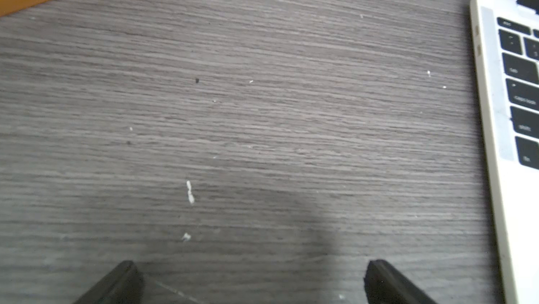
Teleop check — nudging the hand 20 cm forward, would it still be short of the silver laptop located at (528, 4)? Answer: No
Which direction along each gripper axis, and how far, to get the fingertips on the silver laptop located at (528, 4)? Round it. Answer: 20 cm to the right, 9 cm up and 13 cm forward
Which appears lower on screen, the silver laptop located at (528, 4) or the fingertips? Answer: The fingertips
